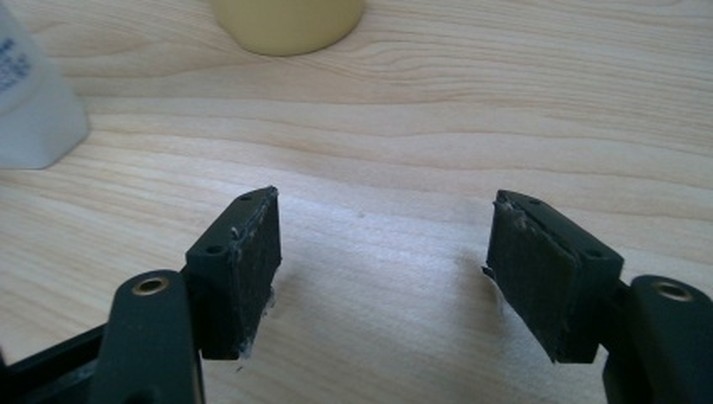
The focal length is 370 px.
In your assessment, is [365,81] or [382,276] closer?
[382,276]

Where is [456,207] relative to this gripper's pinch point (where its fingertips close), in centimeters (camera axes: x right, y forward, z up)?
(2.5, 0.9, 0.7)

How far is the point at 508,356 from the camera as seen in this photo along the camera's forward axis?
0.323ft

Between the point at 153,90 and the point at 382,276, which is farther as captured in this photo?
the point at 153,90

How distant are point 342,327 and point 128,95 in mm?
129

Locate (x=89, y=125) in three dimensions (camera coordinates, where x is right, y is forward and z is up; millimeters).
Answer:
(-104, 142, 30)

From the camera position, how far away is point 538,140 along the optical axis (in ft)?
0.441

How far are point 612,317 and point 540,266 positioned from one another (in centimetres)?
1.5

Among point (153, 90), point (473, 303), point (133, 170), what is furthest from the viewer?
point (153, 90)

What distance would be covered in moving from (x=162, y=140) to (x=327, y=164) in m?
0.064

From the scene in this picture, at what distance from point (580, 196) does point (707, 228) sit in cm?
3.8

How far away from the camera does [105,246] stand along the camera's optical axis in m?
0.116

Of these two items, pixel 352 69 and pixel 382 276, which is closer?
pixel 382 276

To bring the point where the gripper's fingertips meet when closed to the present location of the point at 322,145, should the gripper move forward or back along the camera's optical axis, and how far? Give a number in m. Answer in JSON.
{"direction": "forward", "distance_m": 0.023}

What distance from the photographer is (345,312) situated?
105 mm

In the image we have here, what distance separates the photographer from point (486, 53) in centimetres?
15.9

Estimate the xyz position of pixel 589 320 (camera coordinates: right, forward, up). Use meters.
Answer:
(0.044, 0.068, -0.022)

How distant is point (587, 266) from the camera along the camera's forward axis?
0.213 ft

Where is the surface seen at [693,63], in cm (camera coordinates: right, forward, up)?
(14.3, 15.3, 5.9)

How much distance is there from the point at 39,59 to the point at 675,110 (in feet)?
0.749

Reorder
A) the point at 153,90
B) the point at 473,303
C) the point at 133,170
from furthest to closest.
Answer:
the point at 153,90 → the point at 133,170 → the point at 473,303

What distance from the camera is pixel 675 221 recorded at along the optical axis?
0.385 feet

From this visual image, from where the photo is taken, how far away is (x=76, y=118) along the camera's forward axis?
0.134m

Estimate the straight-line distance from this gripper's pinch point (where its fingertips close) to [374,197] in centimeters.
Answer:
1.5

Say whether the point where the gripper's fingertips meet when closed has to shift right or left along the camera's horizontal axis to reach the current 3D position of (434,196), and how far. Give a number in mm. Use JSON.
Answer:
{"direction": "right", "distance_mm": 18}

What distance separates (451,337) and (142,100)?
0.147 metres

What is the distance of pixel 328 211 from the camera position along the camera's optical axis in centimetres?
12.1
